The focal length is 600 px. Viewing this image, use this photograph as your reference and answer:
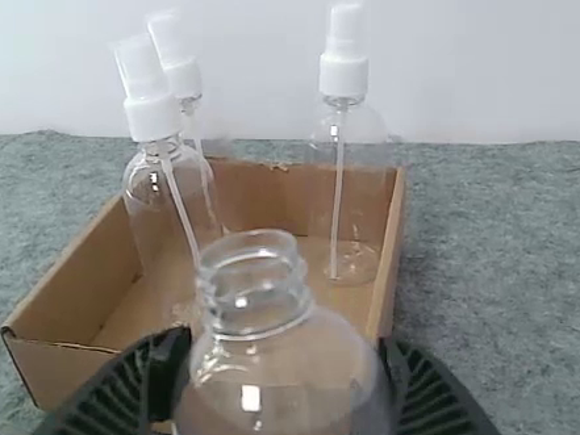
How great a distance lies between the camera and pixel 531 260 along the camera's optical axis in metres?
0.314

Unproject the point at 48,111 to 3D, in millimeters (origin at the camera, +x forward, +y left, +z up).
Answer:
(495, 204, 90)

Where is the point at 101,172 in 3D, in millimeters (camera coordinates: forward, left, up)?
(436, 140, 33)

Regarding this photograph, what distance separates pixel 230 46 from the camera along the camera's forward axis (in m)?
0.429

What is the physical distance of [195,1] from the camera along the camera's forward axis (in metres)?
0.415

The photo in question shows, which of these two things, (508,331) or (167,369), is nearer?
(167,369)

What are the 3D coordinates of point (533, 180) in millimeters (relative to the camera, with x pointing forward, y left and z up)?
(373, -148, 22)

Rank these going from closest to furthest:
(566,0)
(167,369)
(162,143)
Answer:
(167,369)
(162,143)
(566,0)

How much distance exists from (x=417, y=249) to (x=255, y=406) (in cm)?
23.7

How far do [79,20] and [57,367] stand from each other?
296 mm

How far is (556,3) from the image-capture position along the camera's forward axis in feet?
1.231

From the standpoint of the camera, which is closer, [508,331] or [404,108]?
[508,331]

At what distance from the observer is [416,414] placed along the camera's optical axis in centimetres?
9.8

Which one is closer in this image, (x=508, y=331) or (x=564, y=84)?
(x=508, y=331)

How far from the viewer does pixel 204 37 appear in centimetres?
42.8

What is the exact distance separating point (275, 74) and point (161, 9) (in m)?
0.093

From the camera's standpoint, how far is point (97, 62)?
460 mm

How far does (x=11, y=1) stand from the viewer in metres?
0.444

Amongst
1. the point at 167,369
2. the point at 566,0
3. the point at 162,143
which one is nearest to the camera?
the point at 167,369

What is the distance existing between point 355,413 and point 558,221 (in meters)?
0.269

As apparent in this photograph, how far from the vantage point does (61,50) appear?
0.459m

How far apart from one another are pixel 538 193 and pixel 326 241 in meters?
0.131
